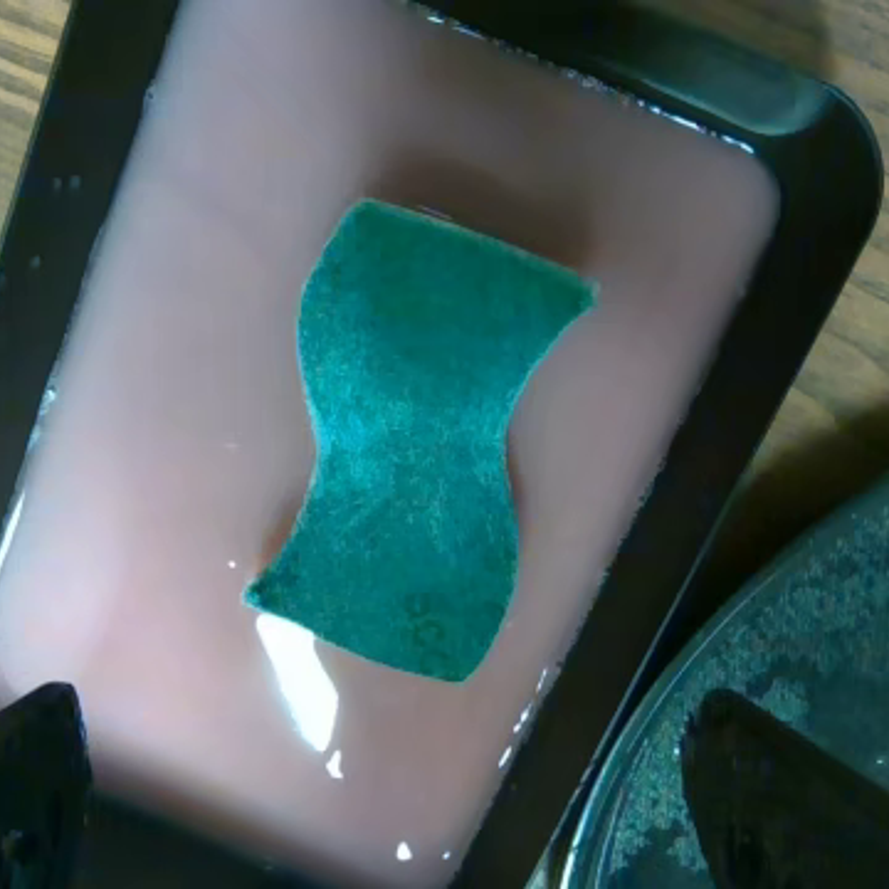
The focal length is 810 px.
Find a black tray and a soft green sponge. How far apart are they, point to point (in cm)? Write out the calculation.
Black tray: at (712, 85), depth ≈ 19.4 cm
Soft green sponge: at (438, 312), depth ≈ 19.9 cm
Gap across the image ≈ 8.6 cm
Depth gap = 19.9 - 19.4 = 0.5 cm
Distance = sqrt(gap across the image^2 + depth gap^2) = sqrt(8.6^2 + 0.5^2) = 8.6 cm
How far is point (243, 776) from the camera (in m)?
0.256
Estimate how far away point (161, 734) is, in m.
0.255
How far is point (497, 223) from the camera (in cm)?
22.1
